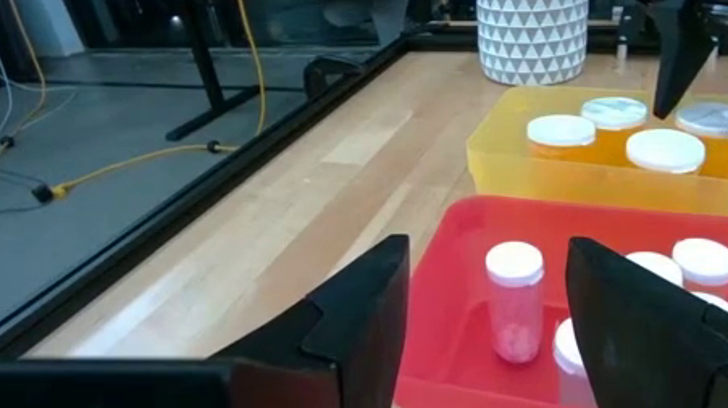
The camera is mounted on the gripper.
Ignoring sideways offset, the yellow bin located at (509, 173) is ahead of the fingertips along the gripper's axis by 0.22m.
To grasp the yellow bin located at (509, 173), the jaws have to slide right.
